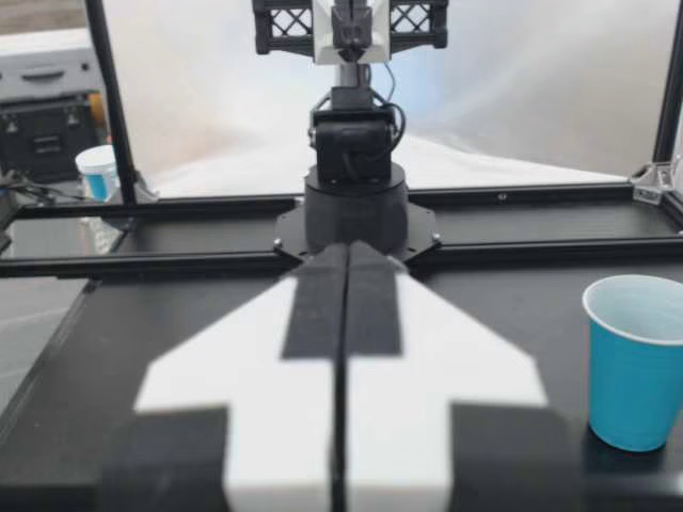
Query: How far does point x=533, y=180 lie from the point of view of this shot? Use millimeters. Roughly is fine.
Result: 1017 mm
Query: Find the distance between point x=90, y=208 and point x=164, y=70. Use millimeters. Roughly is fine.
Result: 223 mm
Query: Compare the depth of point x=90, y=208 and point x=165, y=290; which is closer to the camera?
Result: point x=165, y=290
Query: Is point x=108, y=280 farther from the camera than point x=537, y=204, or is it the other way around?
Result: point x=537, y=204
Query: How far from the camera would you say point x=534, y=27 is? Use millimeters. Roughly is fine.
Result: 915 mm
